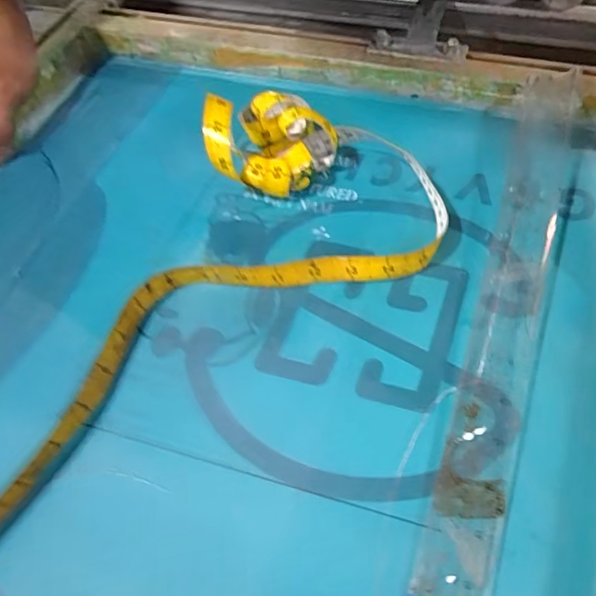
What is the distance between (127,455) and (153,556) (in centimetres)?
6.0

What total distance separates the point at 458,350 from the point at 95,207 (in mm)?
295

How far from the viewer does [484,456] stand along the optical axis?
0.234 meters

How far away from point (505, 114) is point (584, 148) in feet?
0.227

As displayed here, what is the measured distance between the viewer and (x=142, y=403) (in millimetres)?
304

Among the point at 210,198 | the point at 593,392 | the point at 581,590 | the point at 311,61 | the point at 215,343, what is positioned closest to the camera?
the point at 581,590

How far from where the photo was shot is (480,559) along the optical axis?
20.5 cm

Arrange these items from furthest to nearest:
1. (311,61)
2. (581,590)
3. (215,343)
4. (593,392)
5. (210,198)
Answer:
(311,61) > (210,198) > (215,343) > (593,392) > (581,590)

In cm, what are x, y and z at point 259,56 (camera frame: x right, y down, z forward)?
(-2.7, -20.4, 45.7)

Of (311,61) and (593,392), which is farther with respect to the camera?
(311,61)

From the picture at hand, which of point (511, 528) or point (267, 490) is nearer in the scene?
point (511, 528)

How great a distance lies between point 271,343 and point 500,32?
14.12 inches

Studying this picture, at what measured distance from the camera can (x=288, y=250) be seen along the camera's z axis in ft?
1.147

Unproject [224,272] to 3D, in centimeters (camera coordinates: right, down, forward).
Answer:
(-4.5, -1.4, 33.5)

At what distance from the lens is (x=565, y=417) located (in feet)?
0.784

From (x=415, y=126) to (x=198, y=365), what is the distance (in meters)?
0.269

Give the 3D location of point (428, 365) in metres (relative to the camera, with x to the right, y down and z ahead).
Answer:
(0.080, 0.042, 0.276)

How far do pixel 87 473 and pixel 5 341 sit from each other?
12.6 centimetres

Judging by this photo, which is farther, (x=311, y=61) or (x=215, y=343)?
(x=311, y=61)

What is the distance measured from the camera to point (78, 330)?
34.7 centimetres

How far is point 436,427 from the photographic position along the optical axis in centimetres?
25.3

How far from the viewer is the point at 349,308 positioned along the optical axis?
0.314 meters

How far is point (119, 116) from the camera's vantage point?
0.471m
